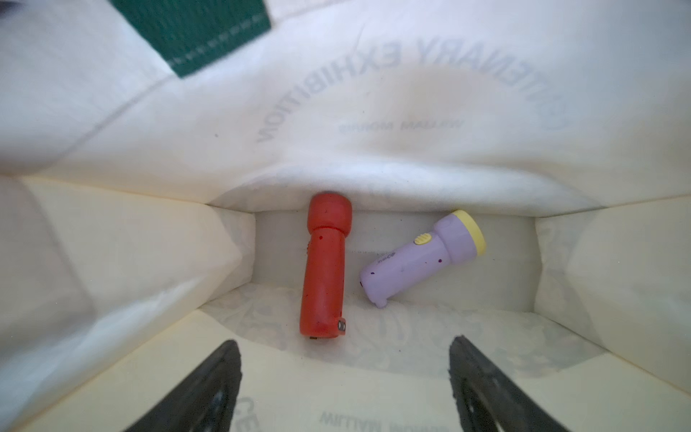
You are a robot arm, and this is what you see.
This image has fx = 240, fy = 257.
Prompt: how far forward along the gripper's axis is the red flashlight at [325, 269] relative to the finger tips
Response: about 10.8 centimetres

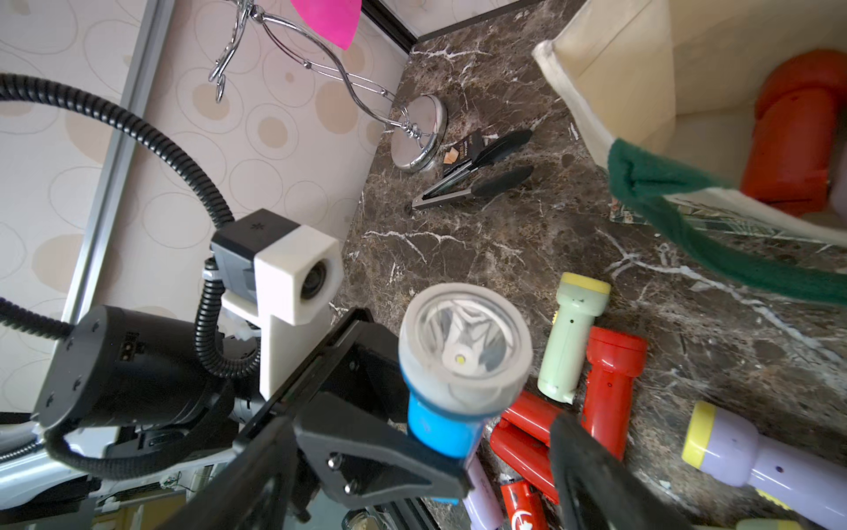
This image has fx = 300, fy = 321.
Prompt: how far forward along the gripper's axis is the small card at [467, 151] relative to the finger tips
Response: about 44.1 centimetres

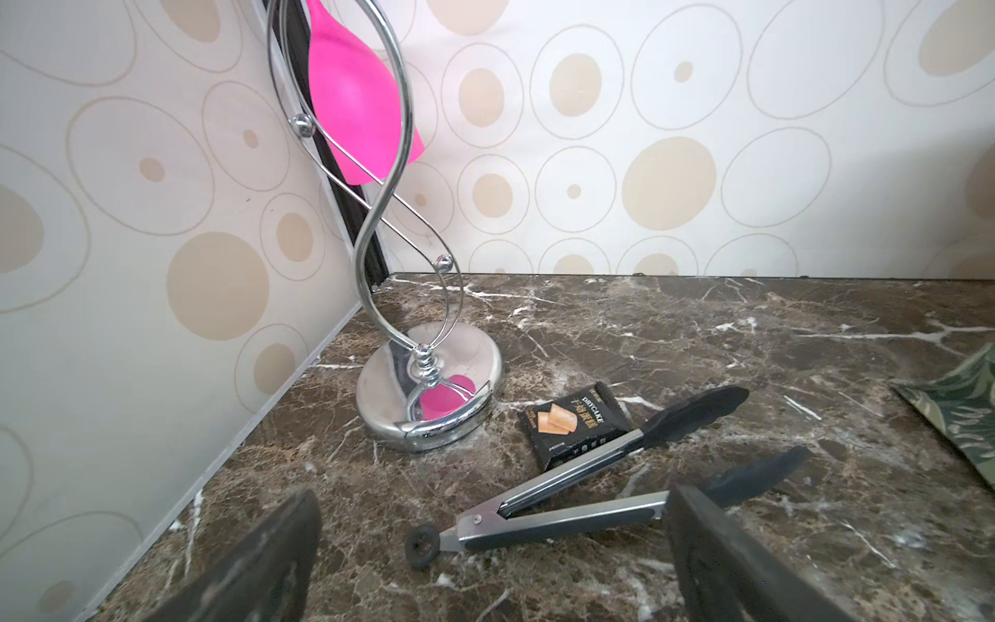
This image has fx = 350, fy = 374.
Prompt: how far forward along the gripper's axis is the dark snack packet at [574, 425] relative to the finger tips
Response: about 14.3 centimetres

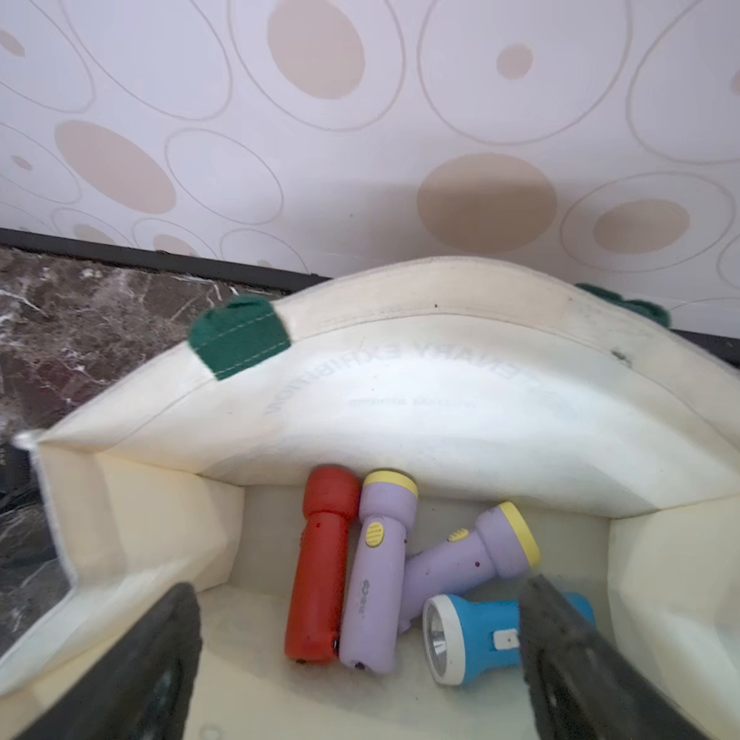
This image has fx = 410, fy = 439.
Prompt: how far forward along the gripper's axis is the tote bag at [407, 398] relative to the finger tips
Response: about 16.0 centimetres

